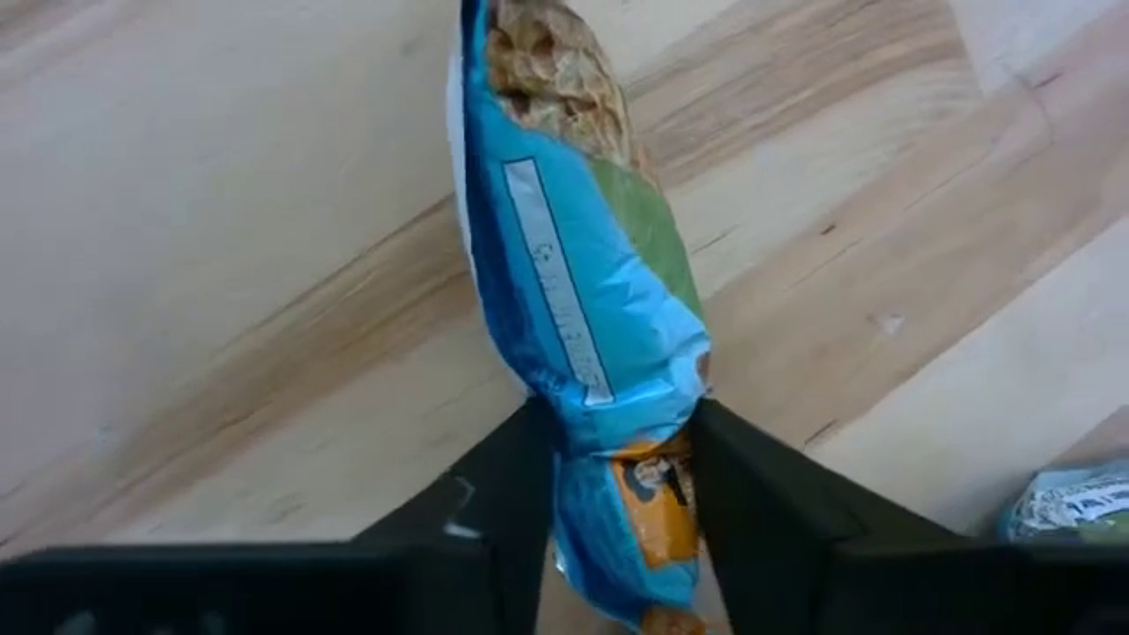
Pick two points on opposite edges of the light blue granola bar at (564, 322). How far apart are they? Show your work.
Physical span ~ 3.0 cm
Endpoints: (494, 343), (694, 285)
Apparent span = sqrt((694 - 494)**2 + (343 - 285)**2) = 208 px
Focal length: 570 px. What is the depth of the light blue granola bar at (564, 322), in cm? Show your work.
Distance from the camera = focal length * physical span / apparent span = 570 * 3.0 / 208 = 8.2 cm
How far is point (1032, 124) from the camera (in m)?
0.109
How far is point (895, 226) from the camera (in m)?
0.109
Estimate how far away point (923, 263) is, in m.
0.111
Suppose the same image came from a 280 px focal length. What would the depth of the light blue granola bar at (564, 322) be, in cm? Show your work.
Distance from the camera = focal length * physical span / apparent span = 280 * 3.0 / 208 = 4.0 cm
